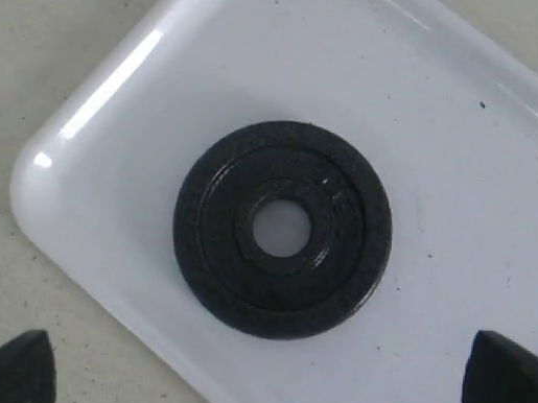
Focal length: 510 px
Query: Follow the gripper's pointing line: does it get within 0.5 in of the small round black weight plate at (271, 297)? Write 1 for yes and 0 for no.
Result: 0
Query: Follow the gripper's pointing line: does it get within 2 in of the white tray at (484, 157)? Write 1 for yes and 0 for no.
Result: 0
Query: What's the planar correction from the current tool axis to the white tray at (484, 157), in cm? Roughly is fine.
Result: The sideways and vertical offset from the gripper's axis to the white tray at (484, 157) is 10 cm right and 2 cm up.
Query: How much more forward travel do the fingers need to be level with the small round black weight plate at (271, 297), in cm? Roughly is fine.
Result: The small round black weight plate at (271, 297): 9 cm.
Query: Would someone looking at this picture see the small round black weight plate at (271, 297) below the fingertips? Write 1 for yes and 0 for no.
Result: 0.
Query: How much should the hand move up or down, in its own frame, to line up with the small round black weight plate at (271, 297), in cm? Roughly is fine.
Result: In the tool frame, the vertical correction needed to align with the small round black weight plate at (271, 297) is 3 cm down.
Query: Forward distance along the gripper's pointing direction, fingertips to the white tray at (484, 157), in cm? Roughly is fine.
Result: 13 cm forward.
